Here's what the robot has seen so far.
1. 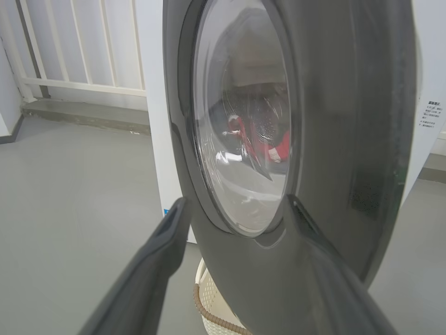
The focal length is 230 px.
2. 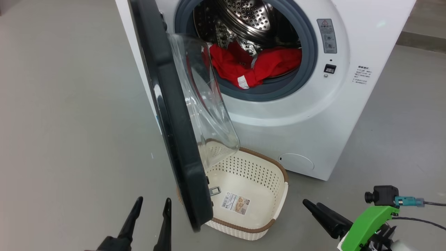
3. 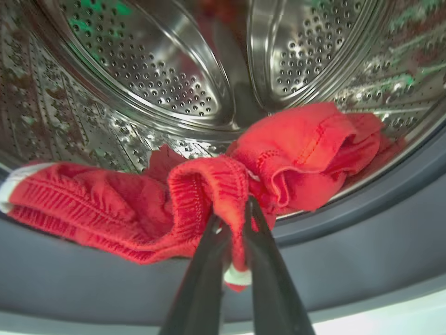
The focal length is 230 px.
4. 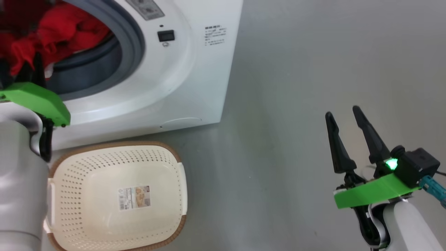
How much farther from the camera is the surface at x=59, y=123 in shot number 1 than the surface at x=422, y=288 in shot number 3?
123.6 cm.
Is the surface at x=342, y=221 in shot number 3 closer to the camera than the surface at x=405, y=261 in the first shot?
Yes.
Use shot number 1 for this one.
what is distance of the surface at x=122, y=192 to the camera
85.1 cm.
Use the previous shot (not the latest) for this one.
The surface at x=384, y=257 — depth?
14.5 cm.
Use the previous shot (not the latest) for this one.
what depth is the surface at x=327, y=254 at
16.9 cm.
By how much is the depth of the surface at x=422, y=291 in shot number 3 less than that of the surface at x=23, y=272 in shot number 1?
44.0 cm.
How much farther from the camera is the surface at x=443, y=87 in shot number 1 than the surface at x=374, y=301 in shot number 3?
20.5 cm.
